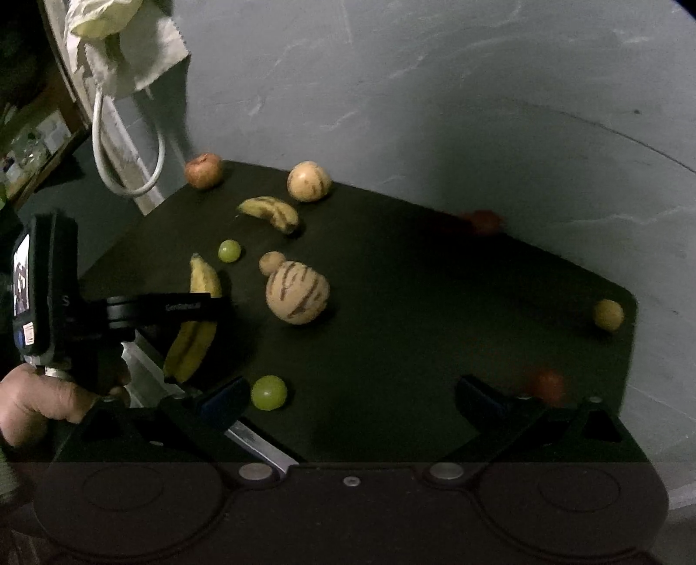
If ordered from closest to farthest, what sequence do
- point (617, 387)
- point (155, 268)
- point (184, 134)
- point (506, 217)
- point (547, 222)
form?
1. point (617, 387)
2. point (547, 222)
3. point (506, 217)
4. point (155, 268)
5. point (184, 134)

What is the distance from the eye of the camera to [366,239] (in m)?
0.34

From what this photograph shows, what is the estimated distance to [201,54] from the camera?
371 mm

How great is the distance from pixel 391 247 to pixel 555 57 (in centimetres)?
24.3

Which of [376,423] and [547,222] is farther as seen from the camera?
[547,222]

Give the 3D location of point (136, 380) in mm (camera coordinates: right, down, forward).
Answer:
(-219, 82, 274)

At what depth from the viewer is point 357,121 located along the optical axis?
1.089ft

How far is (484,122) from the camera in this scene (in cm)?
24.4

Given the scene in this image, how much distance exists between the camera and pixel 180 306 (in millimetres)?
196

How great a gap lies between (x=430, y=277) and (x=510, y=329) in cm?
8.9

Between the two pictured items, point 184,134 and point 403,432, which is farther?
point 184,134

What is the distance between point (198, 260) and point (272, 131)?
25.5cm

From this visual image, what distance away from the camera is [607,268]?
253 mm

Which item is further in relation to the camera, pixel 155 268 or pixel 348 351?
pixel 155 268

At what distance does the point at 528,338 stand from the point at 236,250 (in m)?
0.31

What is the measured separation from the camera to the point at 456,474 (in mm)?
54

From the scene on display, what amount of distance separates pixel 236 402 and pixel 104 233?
1.22m

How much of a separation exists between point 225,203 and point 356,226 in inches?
8.81

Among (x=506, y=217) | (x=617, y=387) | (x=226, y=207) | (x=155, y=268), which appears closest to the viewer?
(x=617, y=387)

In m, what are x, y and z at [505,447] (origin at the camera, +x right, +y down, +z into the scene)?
(0.035, 0.033, 0.063)

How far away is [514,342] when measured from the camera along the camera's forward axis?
0.24m

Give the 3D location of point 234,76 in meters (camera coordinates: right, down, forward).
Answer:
(-0.173, -0.334, 0.378)

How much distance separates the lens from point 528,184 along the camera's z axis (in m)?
0.26
